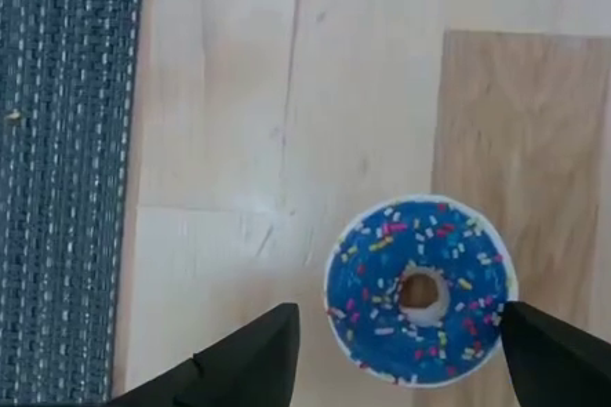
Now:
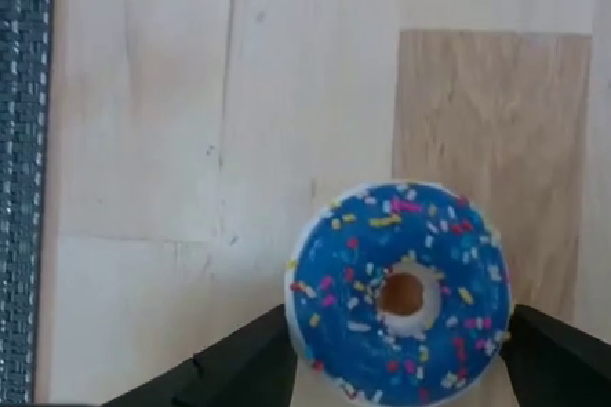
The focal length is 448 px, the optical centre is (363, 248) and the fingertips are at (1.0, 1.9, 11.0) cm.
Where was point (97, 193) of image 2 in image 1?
[173, 168]
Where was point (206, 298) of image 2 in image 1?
[267, 264]
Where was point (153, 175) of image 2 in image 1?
[223, 153]
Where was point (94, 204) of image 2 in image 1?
[170, 178]
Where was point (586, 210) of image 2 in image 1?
[604, 191]
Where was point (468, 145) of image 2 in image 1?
[501, 132]
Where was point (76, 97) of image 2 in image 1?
[157, 85]
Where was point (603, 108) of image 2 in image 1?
out of view
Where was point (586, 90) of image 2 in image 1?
[607, 86]
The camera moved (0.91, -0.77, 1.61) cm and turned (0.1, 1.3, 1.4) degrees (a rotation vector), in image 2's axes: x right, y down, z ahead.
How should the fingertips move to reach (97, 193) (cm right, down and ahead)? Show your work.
Same point in image 1: (173, 168)
Lens distortion: small
Corrected for the turn = (173, 168) rotated by (-0.1, -1.3, -1.4) degrees = (159, 173)
Parallax in x = 159 - 97 = 62 px
Pixels from centre = 159 - 363 = -204 px
Depth = (focal length * move right - pixels from centre * move ahead) / parallax = (448 * 0.91 - (-204) * 1.61) / 62 = (407.68 - (-328.44)) / 62 = 736.12 / 62 = 11.9 cm
Right of the camera = (x - centre x) * depth / focal length = (97 - 363) * 11.9 / 448 = -7.1 cm
Down from the camera = (y - centre y) * depth / focal length = (193 - 248) * 11.9 / 448 = -1.5 cm
Offset = (right, down, depth) - fingertips = (-7.1, -1.5, 11.9) - (1.0, 1.9, 11.0) = (-8.1, -3.4, 0.9) cm
Is that point where the fingertips would close? no
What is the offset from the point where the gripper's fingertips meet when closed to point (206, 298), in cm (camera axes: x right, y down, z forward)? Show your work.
Same point in image 1: (267, 264)
Lens distortion: small
Corrected for the turn = (267, 264) rotated by (-0.1, -1.3, -1.4) degrees = (257, 267)
Parallax in x = 257 - 206 = 51 px
Pixels from centre = 257 - 363 = -106 px
Depth = (focal length * move right - pixels from centre * move ahead) / parallax = (448 * 0.91 - (-106) * 1.61) / 51 = (407.68 - (-170.66)) / 51 = 578.34 / 51 = 11.3 cm
Right of the camera = (x - centre x) * depth / focal length = (206 - 363) * 11.3 / 448 = -4.0 cm
Down from the camera = (y - centre y) * depth / focal length = (298 - 248) * 11.3 / 448 = 1.3 cm
Offset = (right, down, depth) - fingertips = (-4.0, 1.3, 11.3) - (1.0, 1.9, 11.0) = (-5.0, -0.6, 0.3) cm
Is that point where the fingertips would close? no
